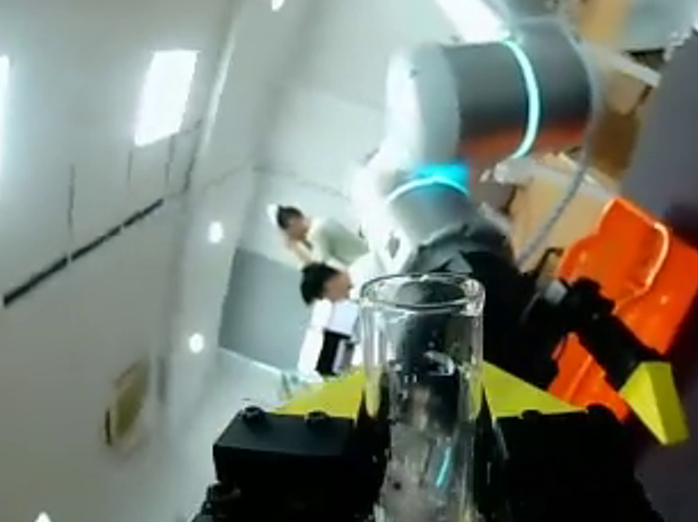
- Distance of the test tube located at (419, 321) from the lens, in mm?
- 88 millimeters.
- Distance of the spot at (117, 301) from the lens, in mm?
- 3305 millimeters.
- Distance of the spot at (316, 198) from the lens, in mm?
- 5464 millimeters.
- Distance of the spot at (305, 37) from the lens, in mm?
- 4860 millimeters.
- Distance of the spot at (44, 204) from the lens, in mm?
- 2127 millimeters.
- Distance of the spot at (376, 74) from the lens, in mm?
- 4892 millimeters.
